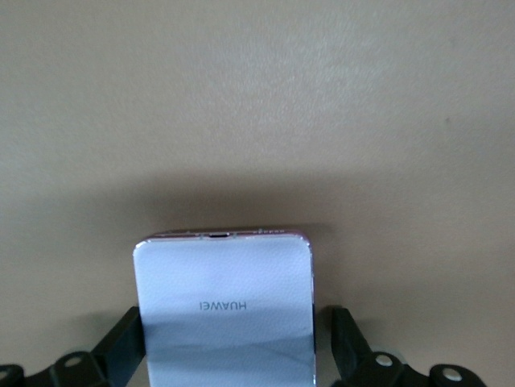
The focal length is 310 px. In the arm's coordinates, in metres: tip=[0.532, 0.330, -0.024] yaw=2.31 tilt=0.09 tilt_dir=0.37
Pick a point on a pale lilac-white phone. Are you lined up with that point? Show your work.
Pale lilac-white phone: at (226, 297)
Spot straight below the gripper: (240, 315)
Error right in the image ≈ -0.002 m
Error up in the image ≈ 0.028 m
Image right, in the arm's axes = (cos(yaw), sin(yaw)) = (cos(2.31), sin(2.31)) = (-0.674, 0.739)
Image up, in the arm's axes = (-sin(yaw), cos(yaw)) = (-0.739, -0.674)
Move = error right × image right + error up × image up = -0.002 × (-0.674, 0.739) + 0.028 × (-0.739, -0.674) = (-0.019, -0.020) m
Target = tip + move = (0.532, 0.330) + (-0.019, -0.020) = (0.513, 0.310) m
Distance to move = √((-0.019)² + (-0.020)²) = 0.028 m
Lined up (within 0.02 m)? 0.028 ≥ 0.02, so no
